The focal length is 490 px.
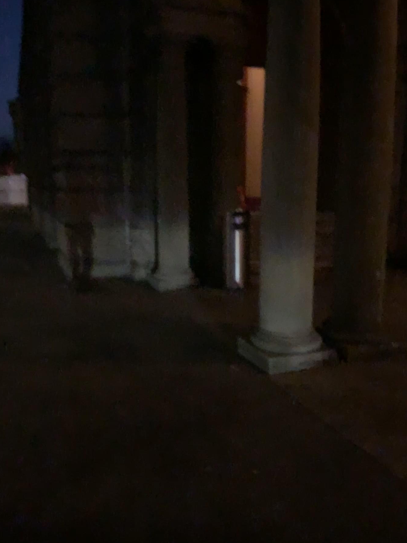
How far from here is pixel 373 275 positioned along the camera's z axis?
12.9 ft

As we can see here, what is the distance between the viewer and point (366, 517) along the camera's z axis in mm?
2095

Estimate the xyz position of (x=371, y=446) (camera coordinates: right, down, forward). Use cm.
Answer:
(89, 93, 262)

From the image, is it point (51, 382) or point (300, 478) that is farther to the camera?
point (51, 382)

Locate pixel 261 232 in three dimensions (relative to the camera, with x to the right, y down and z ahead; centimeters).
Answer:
(44, -30, 372)

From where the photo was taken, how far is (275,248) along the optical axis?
369cm

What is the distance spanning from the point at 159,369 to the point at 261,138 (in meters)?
1.89

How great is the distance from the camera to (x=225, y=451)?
2612 millimetres

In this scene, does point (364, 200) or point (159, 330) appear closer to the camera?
point (364, 200)

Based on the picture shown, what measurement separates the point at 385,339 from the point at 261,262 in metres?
1.23

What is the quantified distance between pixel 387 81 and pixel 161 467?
3120 millimetres

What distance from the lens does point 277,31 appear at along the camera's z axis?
342 centimetres

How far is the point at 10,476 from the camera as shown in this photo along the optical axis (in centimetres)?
241

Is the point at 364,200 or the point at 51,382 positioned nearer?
the point at 51,382

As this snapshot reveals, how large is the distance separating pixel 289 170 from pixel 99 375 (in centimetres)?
205

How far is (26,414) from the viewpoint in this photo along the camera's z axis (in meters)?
3.03

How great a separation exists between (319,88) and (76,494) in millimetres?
3079

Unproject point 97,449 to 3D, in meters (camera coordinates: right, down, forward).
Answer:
(-0.57, 0.96, 2.65)

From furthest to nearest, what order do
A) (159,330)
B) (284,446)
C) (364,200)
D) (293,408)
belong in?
(159,330) > (364,200) > (293,408) > (284,446)

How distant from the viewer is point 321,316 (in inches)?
160

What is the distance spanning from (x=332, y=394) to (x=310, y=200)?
1378 millimetres

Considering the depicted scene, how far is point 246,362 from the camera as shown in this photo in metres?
3.85

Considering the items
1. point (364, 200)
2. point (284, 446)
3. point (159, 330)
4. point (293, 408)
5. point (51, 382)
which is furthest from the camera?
point (159, 330)
